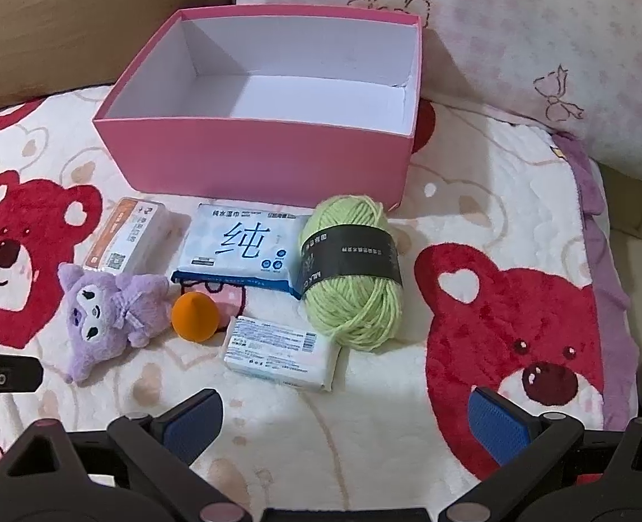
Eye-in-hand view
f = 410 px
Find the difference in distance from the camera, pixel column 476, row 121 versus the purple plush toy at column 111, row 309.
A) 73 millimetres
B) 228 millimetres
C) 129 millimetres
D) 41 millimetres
C
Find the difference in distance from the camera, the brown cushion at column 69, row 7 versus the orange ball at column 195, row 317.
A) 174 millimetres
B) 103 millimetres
B
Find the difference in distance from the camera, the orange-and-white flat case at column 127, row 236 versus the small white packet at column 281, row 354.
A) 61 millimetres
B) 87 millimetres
A
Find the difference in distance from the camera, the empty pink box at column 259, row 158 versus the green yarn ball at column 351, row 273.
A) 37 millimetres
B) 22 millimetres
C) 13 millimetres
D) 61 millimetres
D
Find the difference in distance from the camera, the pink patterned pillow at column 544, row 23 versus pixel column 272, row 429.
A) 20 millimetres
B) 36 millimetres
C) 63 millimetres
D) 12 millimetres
C
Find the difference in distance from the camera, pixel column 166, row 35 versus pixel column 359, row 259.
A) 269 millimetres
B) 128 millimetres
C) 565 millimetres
B
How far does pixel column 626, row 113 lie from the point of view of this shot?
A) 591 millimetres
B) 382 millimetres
B
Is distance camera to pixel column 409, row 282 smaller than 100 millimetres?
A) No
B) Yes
A
